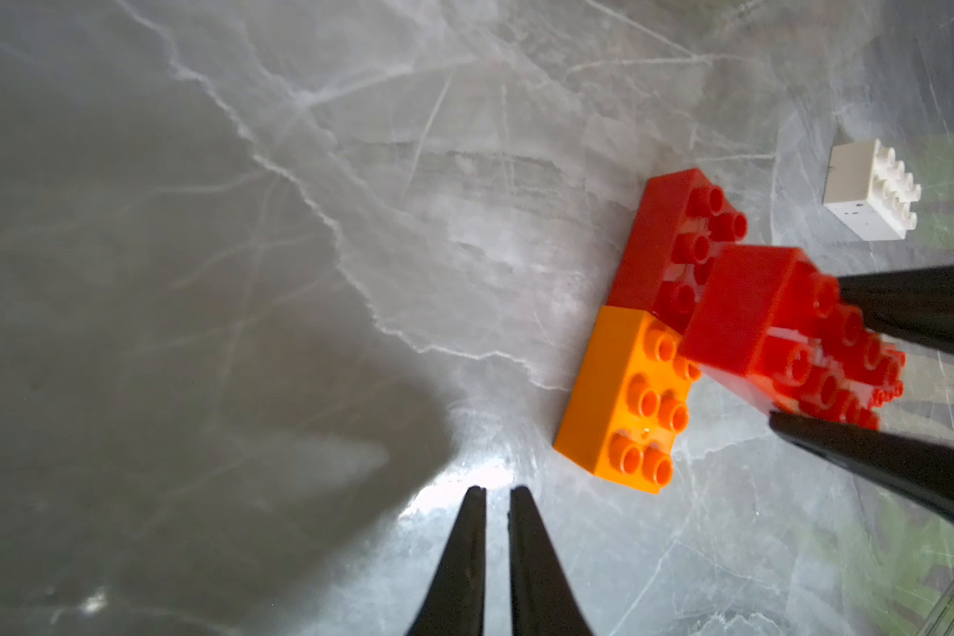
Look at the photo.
Prompt: How far does the arm still need to advance before the fingertips are even with the white brick? (in cm) Number only.
Response: 13.9

Prompt: How much do the fingers need to go left or right to get in line with the white brick? (in cm)
Response: right: 19.2

Prompt: From the end effector's own viewpoint, up or down to point at the white brick?
Response: up

